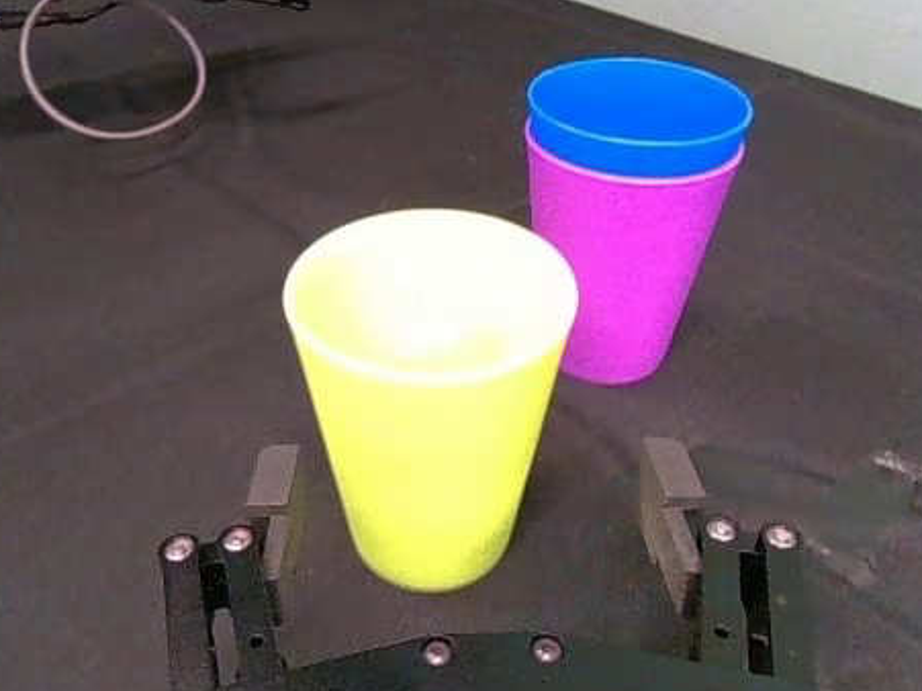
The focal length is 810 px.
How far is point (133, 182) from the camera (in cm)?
38.7
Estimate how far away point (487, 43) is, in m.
0.54
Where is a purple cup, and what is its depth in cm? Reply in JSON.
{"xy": [634, 277], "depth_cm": 23.4}
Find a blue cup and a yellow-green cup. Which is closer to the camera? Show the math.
Blue cup: pixel (640, 115), depth ≈ 26.3 cm
Yellow-green cup: pixel (430, 393), depth ≈ 15.0 cm
Comparison: 15.0 < 26.3
Answer: yellow-green cup
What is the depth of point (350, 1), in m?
0.63
